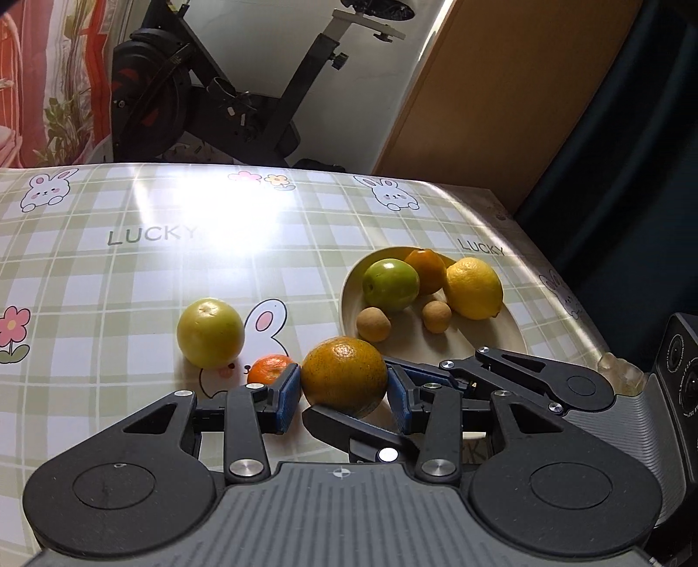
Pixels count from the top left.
Give an estimate of the distance between the cream bowl located at x=349, y=305 and the orange-red fruit located at x=426, y=271. [inches]

Roughly 3.2 inches

Please report the distance between the lens and the orange-red fruit located at x=426, y=271. [inches]

Roughly 11.3 inches

Looking at this photo, what's the depth of the lemon located at x=473, y=287, in inches?

Roughly 11.0 inches

Is the yellow-green fruit located at x=210, y=332 farther from the camera than the table located at x=130, y=284, or is it the other way around?

The table

Which of the large orange located at x=344, y=377 and the cream bowl located at x=349, y=305 is the camera farther from?

The cream bowl

I'd like to know the distance between the green fruit located at x=391, y=284 and the yellow-green fruit located at x=210, y=332. [inches]

Roughly 5.6 inches

